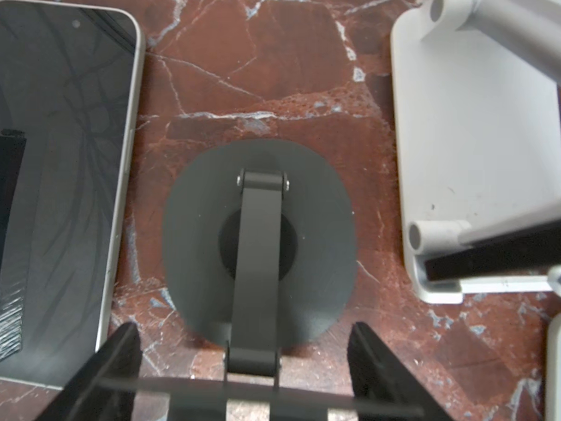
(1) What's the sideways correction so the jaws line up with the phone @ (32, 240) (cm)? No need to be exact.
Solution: 9 cm left
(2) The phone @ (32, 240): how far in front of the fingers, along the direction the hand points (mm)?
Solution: about 38 mm
